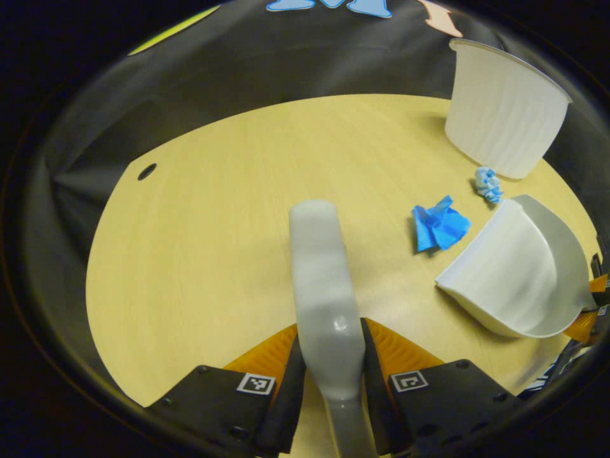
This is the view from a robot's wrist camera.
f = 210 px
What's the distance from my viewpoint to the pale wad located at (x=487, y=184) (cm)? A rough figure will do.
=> 17 cm.
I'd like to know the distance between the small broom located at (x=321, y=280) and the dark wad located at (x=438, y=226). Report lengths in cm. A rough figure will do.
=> 13 cm.
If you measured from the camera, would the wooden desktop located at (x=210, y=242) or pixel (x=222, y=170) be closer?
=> The wooden desktop located at (x=210, y=242).
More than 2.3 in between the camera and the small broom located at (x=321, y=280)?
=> Yes.
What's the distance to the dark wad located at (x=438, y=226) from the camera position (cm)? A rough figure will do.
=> 16 cm.
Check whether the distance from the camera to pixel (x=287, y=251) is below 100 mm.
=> No.
